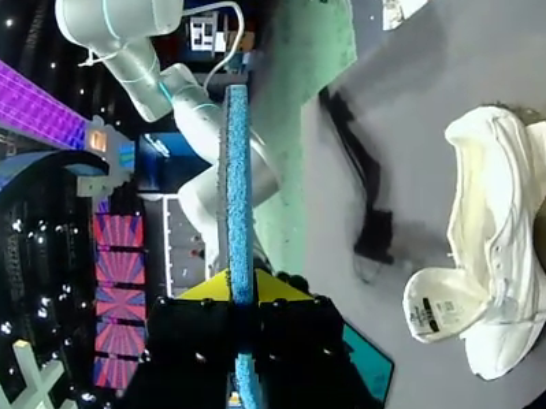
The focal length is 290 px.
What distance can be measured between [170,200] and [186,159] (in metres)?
1.061

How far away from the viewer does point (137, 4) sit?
0.881ft

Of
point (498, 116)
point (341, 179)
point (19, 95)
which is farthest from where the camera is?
point (19, 95)

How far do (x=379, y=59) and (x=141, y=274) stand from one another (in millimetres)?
7096

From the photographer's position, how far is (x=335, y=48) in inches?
84.69

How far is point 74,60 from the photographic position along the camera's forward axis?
198.65 inches

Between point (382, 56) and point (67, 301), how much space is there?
7516mm

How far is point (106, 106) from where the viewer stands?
5.884m

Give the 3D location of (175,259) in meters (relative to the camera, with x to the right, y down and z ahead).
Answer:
(-2.333, 1.377, 6.712)

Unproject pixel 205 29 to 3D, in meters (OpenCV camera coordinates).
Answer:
(-1.344, -3.515, 4.978)

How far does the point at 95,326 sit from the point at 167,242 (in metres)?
3.108

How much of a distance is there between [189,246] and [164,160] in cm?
215.9

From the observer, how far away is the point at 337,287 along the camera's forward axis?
2.382 feet

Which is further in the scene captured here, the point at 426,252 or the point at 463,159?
the point at 426,252

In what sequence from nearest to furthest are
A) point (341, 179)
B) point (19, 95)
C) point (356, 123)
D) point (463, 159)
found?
point (463, 159) < point (356, 123) < point (341, 179) < point (19, 95)

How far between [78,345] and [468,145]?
8.113m

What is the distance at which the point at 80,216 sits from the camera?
5848 mm

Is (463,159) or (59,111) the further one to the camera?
(59,111)

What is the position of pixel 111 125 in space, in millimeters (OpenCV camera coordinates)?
(-3869, -1809, 5980)

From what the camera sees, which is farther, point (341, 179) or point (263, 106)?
point (263, 106)

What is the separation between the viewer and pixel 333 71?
7.462ft

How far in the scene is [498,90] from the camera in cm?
24.3

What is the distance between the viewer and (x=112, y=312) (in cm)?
615.3
